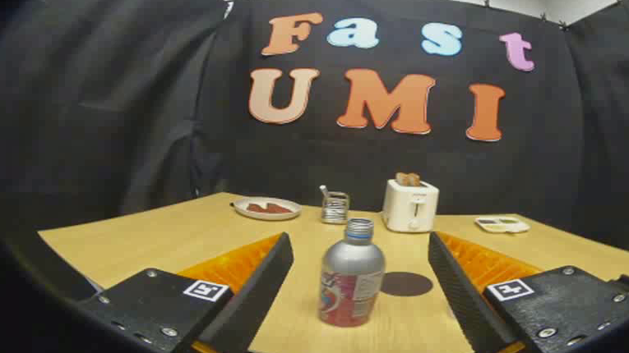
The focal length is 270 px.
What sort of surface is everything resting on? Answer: The things are on a light wooden table in front of a black backdrop.
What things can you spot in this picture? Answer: bottle, toaster, plate, metal container, white dish, dark round coaster, letters, gripper fingers
depth from camera for the white toaster seen at [409, 204]
(in cm) Just the number. Answer: 62.5
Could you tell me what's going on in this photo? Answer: A gripper with two black and orange fingers is open around a silver and pink bottle on a table, with a toaster and dishes behind it and colorful letters on a black backdrop.
